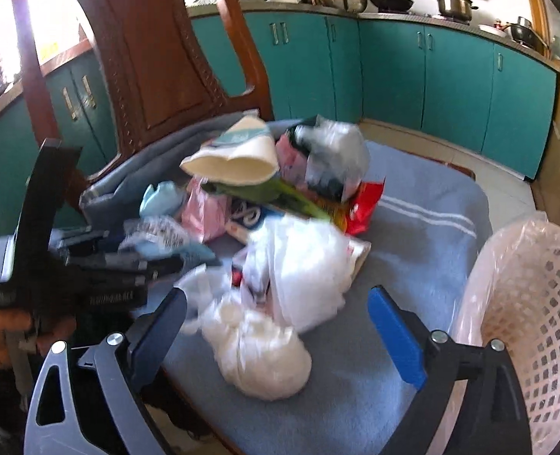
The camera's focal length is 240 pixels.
Work out how far the point at (180, 143) is from the camera's viewpoint. Tell me briefly.
Estimated at 0.305 metres.
Of the point at (463, 207) and the point at (240, 380), is the latter farther from the camera?
no
Tell me how far into the scene the point at (168, 131) sits, measured from the camera. Tell me briefly.
Close to 0.302 metres.
Work out how far the point at (410, 257) is from the camera's viewpoint. Tell me briefly.
0.179 metres, roughly.
